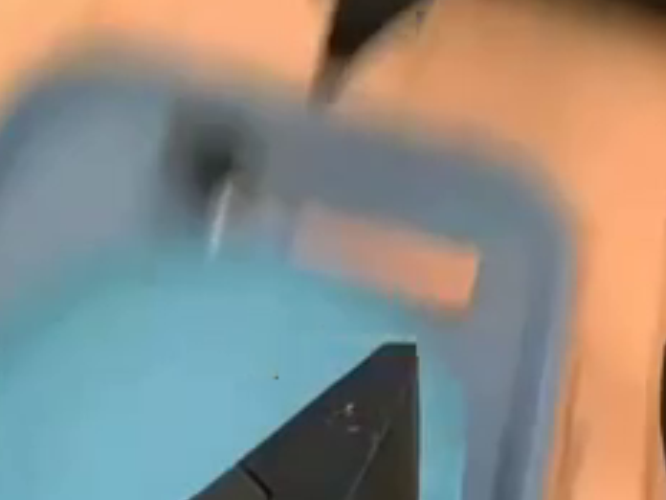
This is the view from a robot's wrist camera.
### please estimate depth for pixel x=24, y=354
0.493 meters, roughly.

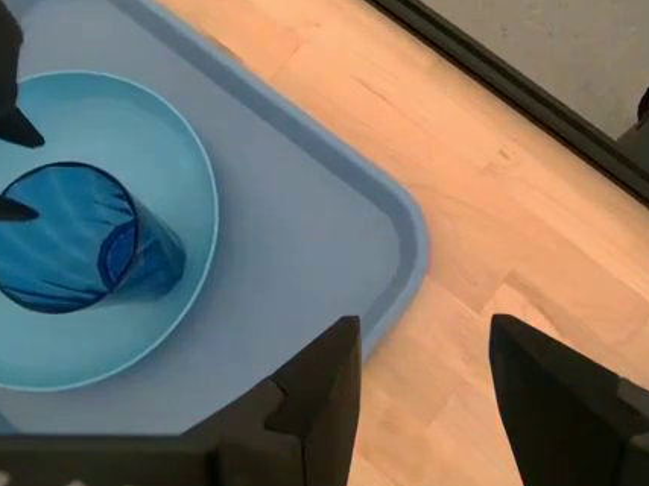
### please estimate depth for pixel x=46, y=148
0.437 meters, roughly.

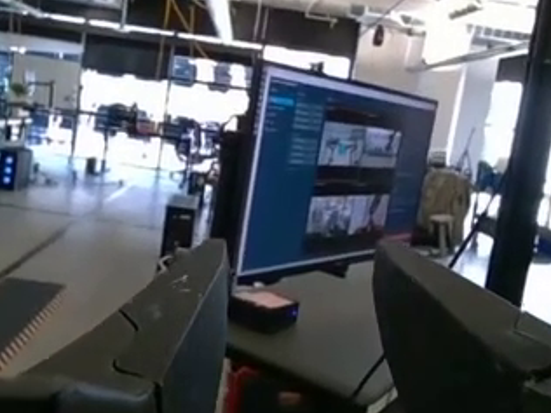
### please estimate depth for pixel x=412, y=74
6.171 meters, roughly.

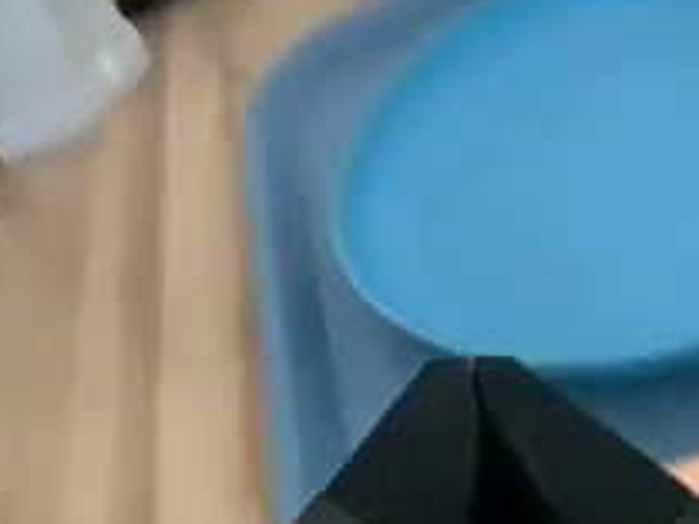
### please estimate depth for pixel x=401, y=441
0.084 meters, roughly.

